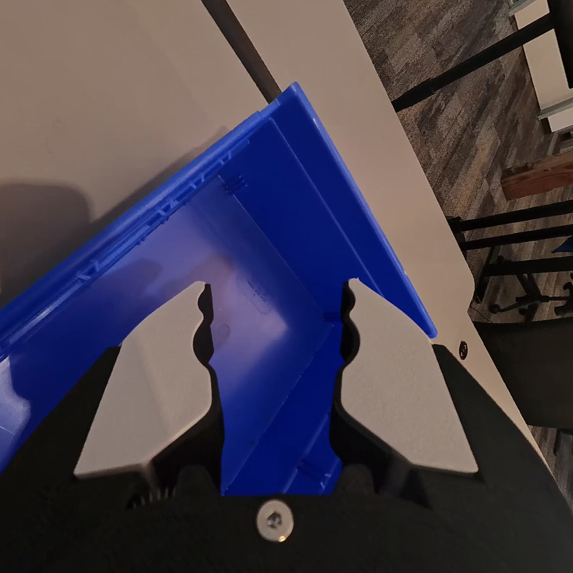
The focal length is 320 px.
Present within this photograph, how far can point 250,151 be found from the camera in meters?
0.219

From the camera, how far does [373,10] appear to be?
1.618 metres

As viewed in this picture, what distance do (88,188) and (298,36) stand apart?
0.256 m

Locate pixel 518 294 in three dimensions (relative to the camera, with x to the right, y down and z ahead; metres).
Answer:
(1.864, 0.076, 2.592)

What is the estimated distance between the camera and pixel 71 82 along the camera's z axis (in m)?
0.201

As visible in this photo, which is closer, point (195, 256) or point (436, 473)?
point (436, 473)

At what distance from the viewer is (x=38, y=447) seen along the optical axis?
63mm

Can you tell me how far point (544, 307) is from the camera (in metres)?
2.961

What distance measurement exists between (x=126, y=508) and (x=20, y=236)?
0.627 feet

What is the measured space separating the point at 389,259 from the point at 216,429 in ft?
0.622

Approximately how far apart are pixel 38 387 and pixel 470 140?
2703 millimetres

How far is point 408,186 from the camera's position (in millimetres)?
432

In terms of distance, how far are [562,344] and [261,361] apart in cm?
86.2

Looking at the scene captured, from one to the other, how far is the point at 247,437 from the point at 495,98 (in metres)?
3.211

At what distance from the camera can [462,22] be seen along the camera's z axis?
2.231 m

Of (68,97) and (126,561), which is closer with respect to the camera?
(126,561)

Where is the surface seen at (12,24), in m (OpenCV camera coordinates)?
(-0.157, -0.150, 0.184)

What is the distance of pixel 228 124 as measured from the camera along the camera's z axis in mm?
268

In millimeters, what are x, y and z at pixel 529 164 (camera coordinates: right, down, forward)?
(1775, -882, 2403)

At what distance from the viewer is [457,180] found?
2.090 metres
